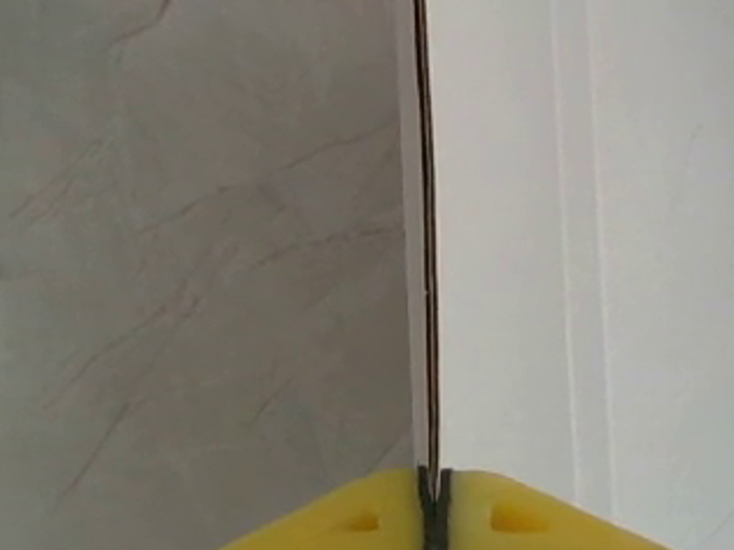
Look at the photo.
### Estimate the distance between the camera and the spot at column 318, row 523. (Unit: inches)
3.2 inches

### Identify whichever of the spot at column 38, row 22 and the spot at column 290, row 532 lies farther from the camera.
the spot at column 38, row 22

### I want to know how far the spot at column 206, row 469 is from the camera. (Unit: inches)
10.1 inches

